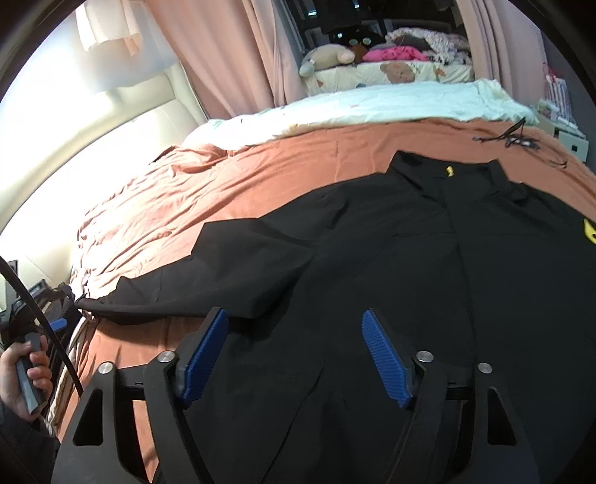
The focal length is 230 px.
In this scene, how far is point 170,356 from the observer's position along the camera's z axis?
0.231 feet

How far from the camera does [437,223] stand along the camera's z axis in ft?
0.834

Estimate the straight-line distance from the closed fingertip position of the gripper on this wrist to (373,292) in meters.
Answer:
0.119

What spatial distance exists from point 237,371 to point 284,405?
2.47 inches

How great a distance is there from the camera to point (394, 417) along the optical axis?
131 mm

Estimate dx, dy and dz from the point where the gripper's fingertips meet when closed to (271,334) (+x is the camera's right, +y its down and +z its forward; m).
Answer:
(-0.028, 0.049, 0.103)

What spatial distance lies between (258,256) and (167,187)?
0.634m

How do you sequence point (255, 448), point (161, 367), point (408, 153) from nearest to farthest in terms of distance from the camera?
point (161, 367)
point (255, 448)
point (408, 153)

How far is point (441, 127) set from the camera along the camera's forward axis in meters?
0.541

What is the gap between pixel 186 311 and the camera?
0.865 ft

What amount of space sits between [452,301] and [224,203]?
502 millimetres

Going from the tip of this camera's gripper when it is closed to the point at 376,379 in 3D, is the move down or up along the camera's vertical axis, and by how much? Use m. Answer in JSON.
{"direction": "down", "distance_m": 0.069}

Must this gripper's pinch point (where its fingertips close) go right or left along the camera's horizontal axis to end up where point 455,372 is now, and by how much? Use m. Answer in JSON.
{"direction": "right", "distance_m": 0.059}

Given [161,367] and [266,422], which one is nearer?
[161,367]

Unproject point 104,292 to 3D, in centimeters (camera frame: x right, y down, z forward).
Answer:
(-45.8, 9.8, 41.1)

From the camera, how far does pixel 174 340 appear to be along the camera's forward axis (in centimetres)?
26.4

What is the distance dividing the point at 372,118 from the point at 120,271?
90.3cm

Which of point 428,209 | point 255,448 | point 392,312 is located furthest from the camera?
point 428,209

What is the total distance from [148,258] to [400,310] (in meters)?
0.509

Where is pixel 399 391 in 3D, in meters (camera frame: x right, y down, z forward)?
(0.035, 0.047, 0.063)

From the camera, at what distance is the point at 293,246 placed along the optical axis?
0.309 metres

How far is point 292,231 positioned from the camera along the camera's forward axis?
1.108ft

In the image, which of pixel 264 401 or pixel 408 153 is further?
pixel 408 153

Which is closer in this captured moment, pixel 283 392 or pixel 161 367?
pixel 161 367

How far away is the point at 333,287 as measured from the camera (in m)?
0.247

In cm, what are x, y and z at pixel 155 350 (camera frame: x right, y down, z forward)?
(-19.1, 13.4, 25.4)

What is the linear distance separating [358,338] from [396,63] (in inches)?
61.45
